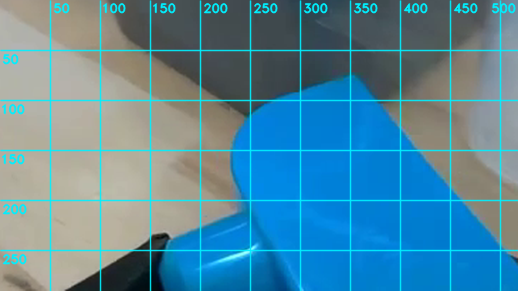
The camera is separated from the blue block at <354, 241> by 3.2 inches.
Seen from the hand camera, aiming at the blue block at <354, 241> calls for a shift up.
